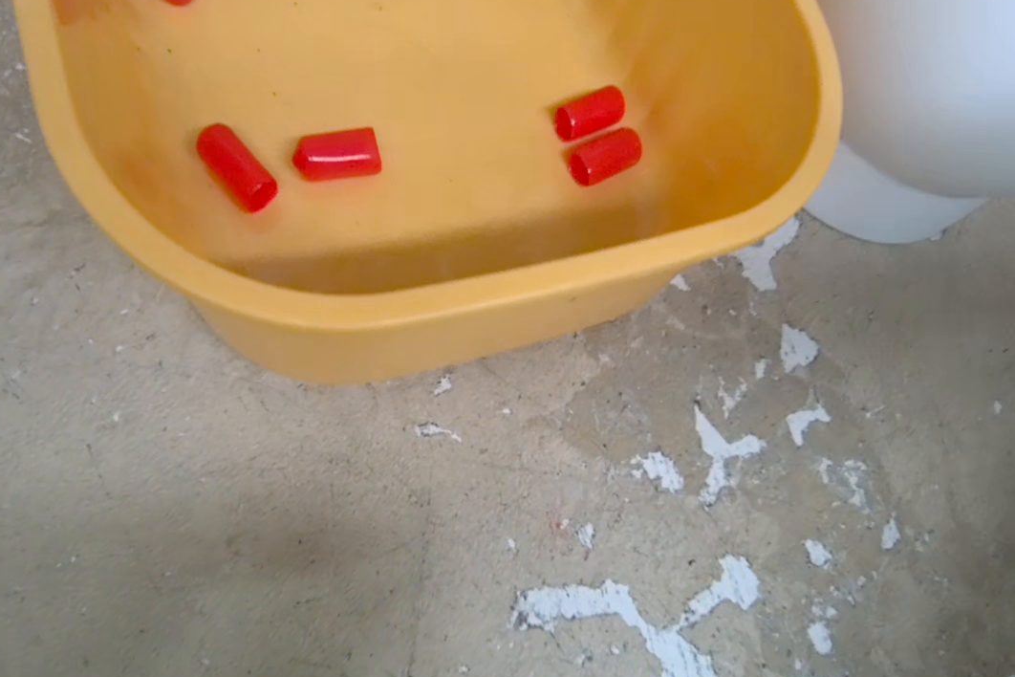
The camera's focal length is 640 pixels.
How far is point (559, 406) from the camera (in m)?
0.181
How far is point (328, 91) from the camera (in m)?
0.189
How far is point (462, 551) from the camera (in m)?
0.165
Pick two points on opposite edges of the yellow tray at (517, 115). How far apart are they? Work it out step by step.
Real span: about 15.6 cm
Opposite edges: (38, 115), (840, 115)
Span in pixels = 840 - 38 = 802 px
